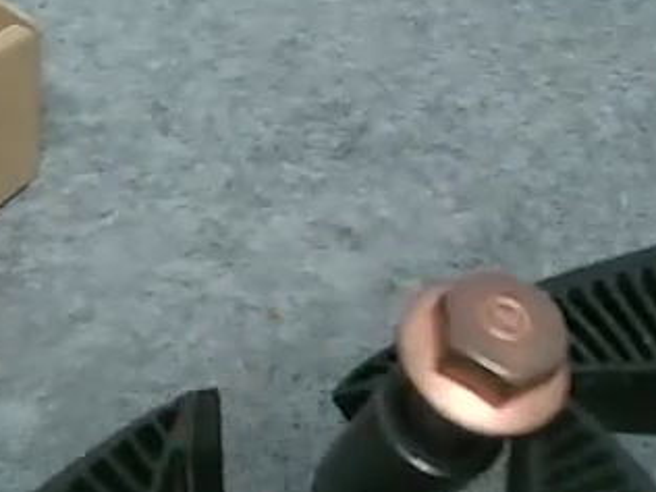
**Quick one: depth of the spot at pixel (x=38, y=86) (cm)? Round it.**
31 cm

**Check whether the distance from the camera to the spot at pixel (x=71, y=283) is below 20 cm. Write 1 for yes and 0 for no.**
0

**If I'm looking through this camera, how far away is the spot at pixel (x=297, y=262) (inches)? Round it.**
14 in

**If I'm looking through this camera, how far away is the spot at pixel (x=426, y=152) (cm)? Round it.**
40 cm

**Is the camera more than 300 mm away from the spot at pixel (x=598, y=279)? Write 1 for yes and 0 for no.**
0

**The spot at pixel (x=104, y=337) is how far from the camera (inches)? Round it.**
12 in

